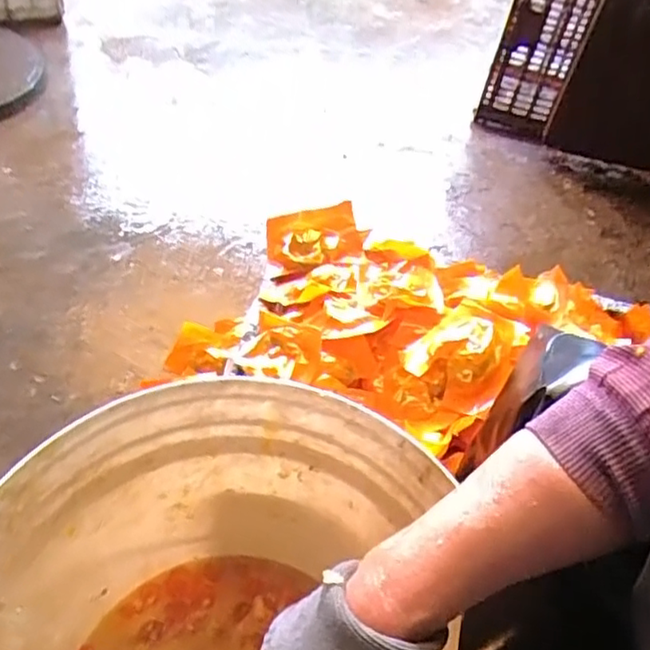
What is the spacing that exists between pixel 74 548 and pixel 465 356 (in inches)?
13.33

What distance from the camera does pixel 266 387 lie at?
41.7 cm

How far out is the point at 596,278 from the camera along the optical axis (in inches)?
45.29

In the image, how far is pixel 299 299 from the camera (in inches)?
24.81

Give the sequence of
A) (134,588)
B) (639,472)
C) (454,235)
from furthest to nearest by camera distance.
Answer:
(454,235) > (134,588) > (639,472)

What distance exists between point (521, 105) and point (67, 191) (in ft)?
3.435

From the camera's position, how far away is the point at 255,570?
59.2cm

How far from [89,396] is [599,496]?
0.690 metres

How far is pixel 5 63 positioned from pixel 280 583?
130.5cm

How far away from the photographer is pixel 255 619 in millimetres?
561

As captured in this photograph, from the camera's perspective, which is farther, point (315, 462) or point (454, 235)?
point (454, 235)

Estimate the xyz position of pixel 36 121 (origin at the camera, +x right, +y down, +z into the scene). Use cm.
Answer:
(-58.2, -41.0, 128.3)

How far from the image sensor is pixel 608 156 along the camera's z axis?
137.0 centimetres

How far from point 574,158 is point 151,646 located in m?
1.276

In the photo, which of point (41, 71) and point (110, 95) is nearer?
point (41, 71)

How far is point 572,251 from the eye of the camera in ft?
4.006

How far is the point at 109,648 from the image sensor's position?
53.0 cm

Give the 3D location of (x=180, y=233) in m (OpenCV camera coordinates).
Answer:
(-0.245, -0.155, 1.080)

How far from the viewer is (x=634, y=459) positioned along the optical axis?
0.297 metres

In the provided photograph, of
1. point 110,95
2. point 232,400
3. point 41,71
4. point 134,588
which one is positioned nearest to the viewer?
point 232,400

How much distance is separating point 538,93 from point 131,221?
1031 millimetres

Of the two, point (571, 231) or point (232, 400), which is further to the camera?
point (571, 231)

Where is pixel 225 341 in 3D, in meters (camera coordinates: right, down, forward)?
(-0.137, 0.022, 0.873)
